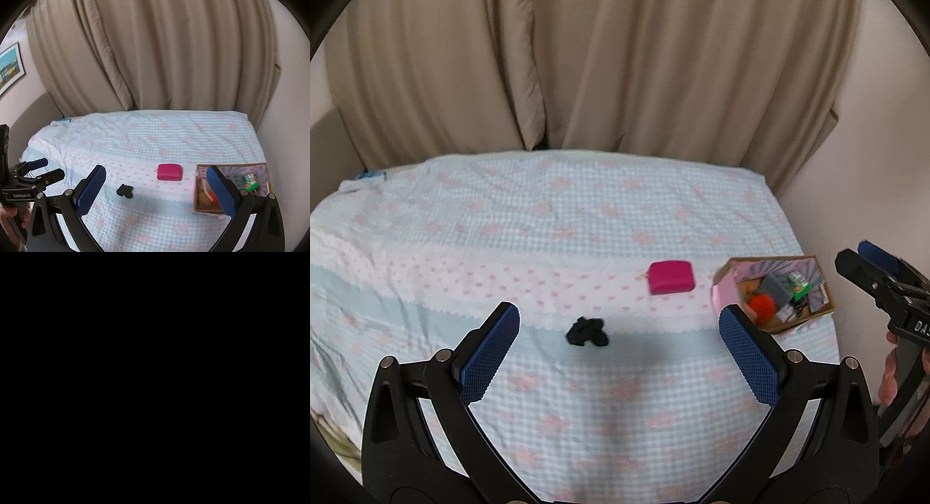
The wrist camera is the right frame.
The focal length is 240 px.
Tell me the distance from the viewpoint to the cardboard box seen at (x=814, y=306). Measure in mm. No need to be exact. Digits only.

492

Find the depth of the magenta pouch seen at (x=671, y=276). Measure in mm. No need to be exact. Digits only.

518

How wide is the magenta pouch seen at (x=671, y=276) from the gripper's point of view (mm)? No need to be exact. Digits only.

75

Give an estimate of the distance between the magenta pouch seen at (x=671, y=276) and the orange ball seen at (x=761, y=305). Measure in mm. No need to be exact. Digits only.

233

